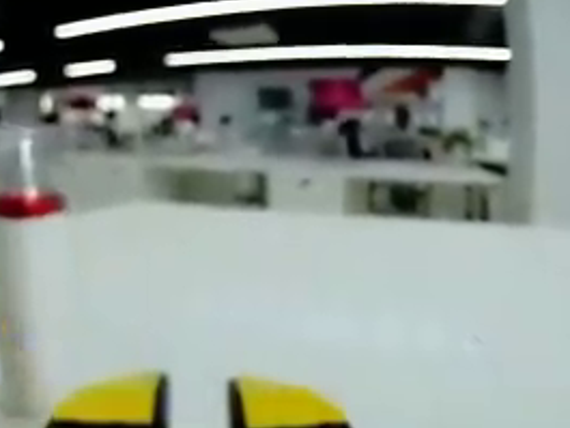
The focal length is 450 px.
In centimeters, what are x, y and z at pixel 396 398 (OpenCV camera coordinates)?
(7.5, 11.8, 27.2)

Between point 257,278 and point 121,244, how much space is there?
0.821 feet

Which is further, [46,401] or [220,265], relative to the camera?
[220,265]

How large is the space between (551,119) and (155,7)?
3.92 metres

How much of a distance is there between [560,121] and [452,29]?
8.781ft

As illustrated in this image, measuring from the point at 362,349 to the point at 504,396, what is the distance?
12.0 cm

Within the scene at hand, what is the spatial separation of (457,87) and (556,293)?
4.57 m

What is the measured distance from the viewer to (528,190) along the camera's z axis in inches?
93.79

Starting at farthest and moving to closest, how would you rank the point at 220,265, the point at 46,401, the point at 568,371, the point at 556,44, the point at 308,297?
the point at 556,44
the point at 220,265
the point at 308,297
the point at 568,371
the point at 46,401

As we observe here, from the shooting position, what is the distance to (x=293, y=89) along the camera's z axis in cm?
483.6

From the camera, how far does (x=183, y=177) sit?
3081 millimetres

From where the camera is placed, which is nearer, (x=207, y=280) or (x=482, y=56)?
(x=207, y=280)

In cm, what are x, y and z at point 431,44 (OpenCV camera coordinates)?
(162.9, -176.4, 450.6)

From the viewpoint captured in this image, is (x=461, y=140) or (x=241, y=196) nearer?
(x=241, y=196)

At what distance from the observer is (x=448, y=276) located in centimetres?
53.7

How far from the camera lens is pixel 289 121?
192.32 inches

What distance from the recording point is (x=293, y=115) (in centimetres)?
487.2

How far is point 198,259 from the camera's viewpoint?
0.59 m

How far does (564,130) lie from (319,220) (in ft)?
6.71

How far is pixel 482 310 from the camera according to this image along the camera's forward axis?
0.42m

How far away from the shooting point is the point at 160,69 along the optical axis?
4.62m

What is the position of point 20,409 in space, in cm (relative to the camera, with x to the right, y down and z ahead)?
(-14.6, 11.8, 21.4)

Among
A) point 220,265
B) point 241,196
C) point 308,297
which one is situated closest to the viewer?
point 308,297
